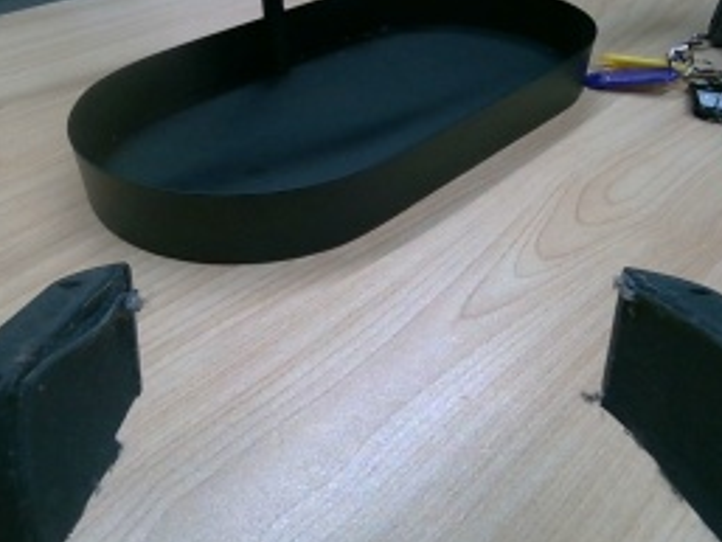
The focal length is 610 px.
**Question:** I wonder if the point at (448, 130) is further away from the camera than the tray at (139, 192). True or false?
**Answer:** true

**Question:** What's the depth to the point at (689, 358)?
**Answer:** approx. 3.2 in

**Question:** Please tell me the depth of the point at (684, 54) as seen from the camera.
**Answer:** approx. 15.0 in

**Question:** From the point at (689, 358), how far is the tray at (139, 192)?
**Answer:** approx. 7.3 in

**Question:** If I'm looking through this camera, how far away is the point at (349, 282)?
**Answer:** approx. 8.6 in

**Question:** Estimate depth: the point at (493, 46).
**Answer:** approx. 15.5 in

